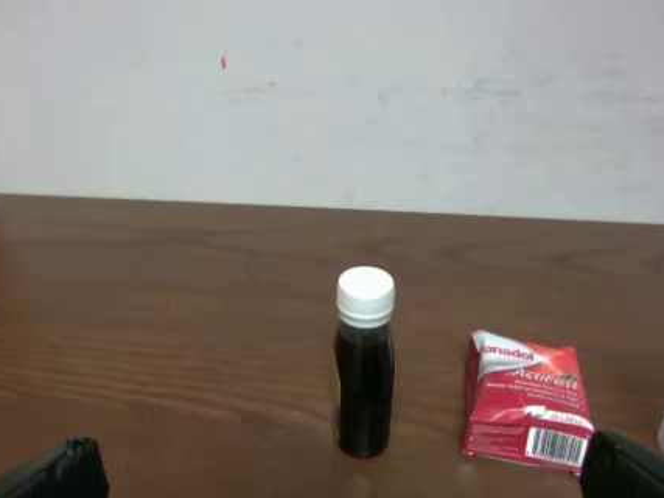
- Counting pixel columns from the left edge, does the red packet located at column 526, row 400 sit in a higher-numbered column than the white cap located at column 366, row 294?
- yes
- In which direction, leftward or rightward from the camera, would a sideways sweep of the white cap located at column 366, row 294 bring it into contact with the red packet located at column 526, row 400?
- rightward
